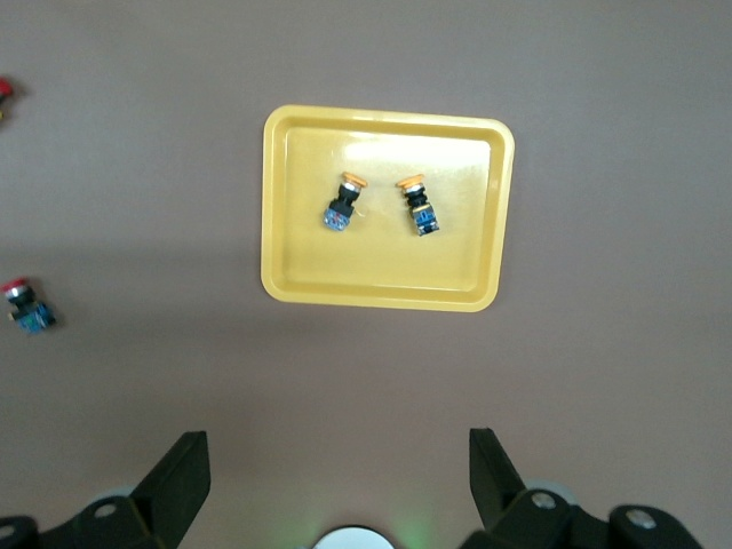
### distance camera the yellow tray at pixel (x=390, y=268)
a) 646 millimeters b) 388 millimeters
a

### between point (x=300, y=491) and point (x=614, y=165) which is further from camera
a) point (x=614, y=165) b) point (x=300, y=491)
b

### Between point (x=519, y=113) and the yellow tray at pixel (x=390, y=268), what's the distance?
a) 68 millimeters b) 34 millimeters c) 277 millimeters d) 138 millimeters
c

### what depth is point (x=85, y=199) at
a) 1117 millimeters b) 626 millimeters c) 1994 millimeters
b

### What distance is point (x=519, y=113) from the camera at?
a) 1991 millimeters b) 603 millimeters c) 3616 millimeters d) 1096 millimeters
b

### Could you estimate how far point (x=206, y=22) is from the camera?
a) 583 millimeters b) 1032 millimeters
a

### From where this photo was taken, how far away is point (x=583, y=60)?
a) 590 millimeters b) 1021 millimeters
a

